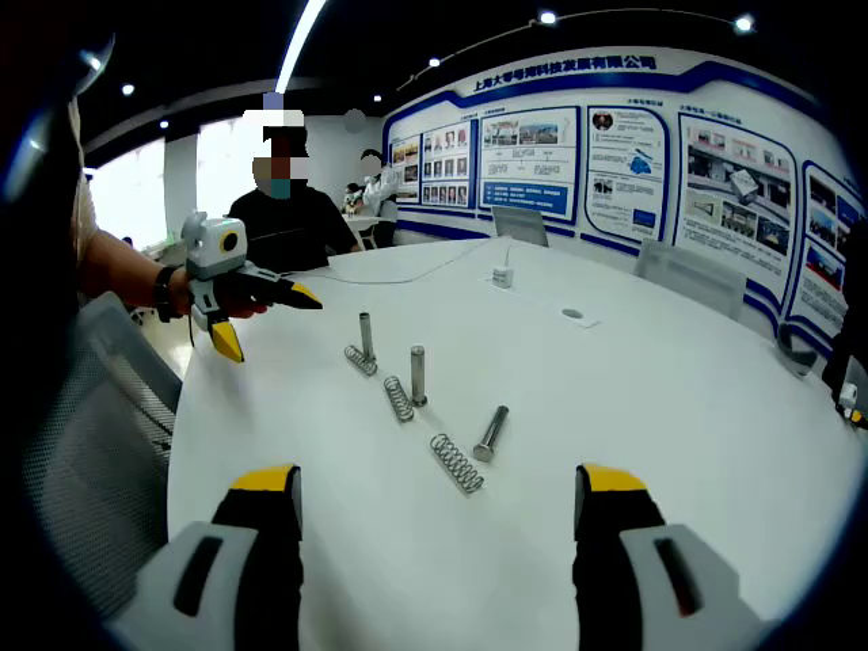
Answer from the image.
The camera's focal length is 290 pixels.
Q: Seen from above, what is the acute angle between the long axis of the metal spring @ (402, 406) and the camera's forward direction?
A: about 24°
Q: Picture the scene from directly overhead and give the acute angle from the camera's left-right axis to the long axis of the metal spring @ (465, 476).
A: about 59°
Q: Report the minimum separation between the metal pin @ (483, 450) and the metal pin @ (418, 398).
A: about 2.5 in
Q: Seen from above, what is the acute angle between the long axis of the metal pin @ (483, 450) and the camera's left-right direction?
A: about 64°
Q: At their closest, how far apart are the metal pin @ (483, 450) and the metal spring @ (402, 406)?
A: about 2.4 in
